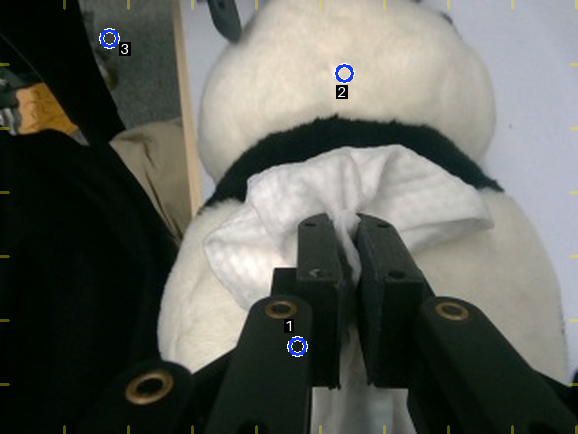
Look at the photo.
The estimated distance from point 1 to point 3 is 148.4 cm.
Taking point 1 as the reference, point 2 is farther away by 9.5 cm.
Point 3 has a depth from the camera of 128.7 cm.
